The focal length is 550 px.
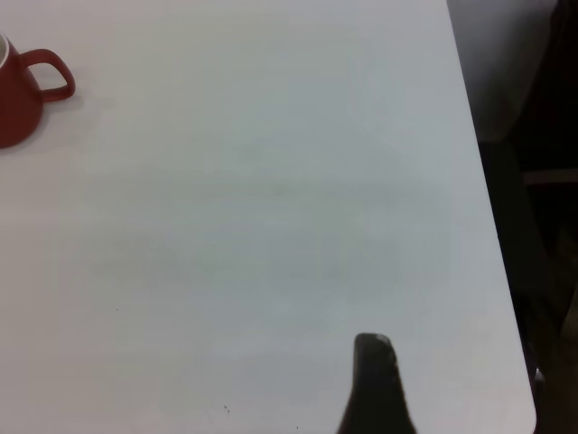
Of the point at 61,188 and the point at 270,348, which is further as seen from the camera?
the point at 61,188

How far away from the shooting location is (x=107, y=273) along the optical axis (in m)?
0.484

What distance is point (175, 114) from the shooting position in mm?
569

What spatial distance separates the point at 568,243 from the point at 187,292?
2.224ft

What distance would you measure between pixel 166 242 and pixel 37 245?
0.114 meters

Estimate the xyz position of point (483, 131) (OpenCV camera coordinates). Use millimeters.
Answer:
(368, -166, 1021)

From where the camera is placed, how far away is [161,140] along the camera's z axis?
55.2 centimetres

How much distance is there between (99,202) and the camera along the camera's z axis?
517mm

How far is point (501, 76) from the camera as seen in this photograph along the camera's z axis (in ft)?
2.962

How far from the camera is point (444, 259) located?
1.640 feet

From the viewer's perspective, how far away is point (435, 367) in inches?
17.87

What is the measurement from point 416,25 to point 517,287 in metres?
0.316

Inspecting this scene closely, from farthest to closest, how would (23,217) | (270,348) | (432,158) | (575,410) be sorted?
(575,410) → (432,158) → (23,217) → (270,348)

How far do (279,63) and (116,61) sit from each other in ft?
0.578

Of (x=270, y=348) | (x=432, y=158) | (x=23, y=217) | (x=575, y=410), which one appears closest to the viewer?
(x=270, y=348)

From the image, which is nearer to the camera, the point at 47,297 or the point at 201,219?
the point at 47,297

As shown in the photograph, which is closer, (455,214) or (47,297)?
(47,297)

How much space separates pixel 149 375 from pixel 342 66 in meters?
0.378

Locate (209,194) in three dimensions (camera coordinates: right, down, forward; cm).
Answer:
(-7.2, -2.6, 52.4)

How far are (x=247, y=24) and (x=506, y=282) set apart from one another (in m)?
0.393

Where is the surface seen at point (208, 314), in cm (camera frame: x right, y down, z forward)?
(-6.5, 7.9, 46.9)

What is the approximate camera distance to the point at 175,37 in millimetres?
619

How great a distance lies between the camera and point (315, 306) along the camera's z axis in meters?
0.475
